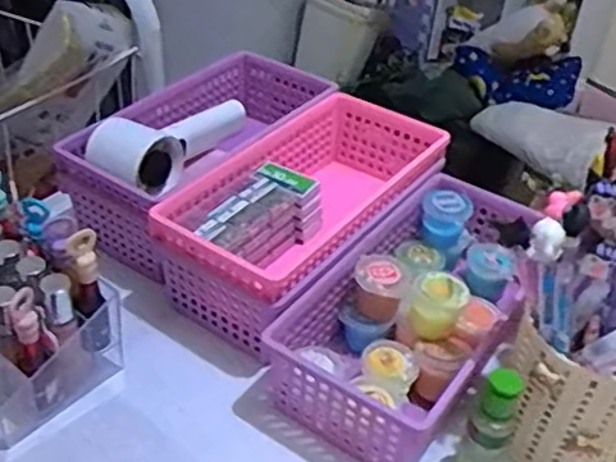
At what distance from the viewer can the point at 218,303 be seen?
1.718 feet

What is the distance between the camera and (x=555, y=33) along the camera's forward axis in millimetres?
2112

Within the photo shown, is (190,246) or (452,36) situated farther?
(452,36)

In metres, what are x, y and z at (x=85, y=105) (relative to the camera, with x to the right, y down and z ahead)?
(-0.229, -0.129, 0.759)

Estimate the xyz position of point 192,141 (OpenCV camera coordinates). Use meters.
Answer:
(-0.095, -0.074, 0.611)

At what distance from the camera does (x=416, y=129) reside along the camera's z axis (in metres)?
0.653

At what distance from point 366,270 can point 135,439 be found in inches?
7.53

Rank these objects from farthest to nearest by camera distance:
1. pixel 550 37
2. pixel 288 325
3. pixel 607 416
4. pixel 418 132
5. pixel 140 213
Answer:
pixel 550 37 > pixel 418 132 > pixel 140 213 > pixel 288 325 > pixel 607 416

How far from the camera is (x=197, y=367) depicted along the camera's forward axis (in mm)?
524

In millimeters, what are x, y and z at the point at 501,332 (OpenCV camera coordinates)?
(121, 63, 477)

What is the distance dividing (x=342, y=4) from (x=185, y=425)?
1905 millimetres

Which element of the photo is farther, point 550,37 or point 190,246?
point 550,37

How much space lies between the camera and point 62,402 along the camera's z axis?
18.99 inches

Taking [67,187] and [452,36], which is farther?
[452,36]

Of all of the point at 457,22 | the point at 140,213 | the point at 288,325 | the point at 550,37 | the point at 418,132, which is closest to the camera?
the point at 288,325

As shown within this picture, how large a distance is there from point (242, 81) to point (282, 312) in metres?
0.317

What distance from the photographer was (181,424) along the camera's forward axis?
0.489 m

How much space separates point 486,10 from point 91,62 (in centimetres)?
193.8

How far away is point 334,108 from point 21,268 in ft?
1.046

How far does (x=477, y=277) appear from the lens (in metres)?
0.592

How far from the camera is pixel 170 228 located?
0.510 meters

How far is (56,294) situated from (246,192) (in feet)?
0.569

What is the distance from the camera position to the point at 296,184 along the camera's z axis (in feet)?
1.926
